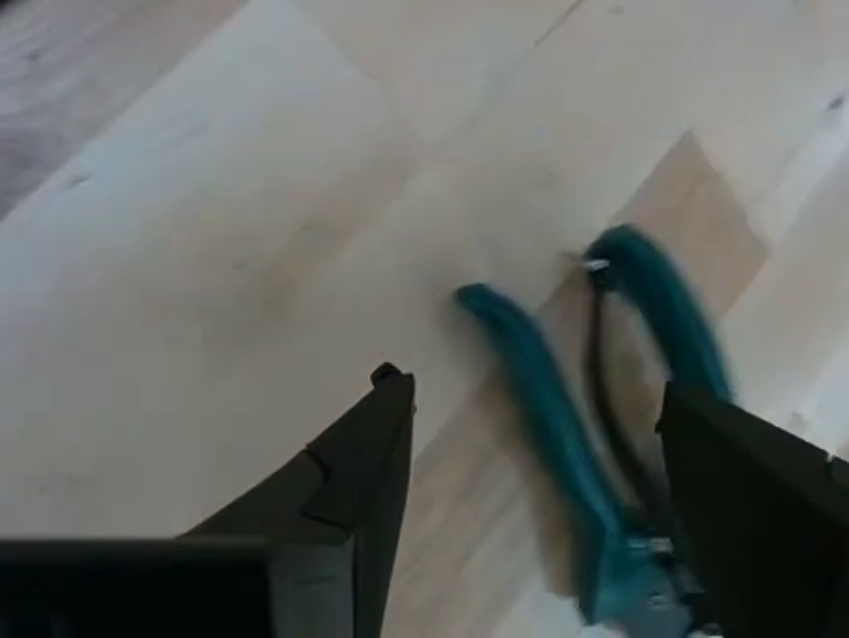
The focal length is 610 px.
Would a move to the left bring the gripper in line with the pruning shears located at (604, 414)?
1: Yes
2: No
2
vertical distance from gripper axis to the pruning shears located at (604, 414) (gripper frame)?
1: 2.3cm up
2: 2.3cm down
2
depth from camera for the pruning shears located at (604, 414)
1: 31.1cm
2: 15.3cm
3: 10.7cm
4: 21.8cm
2
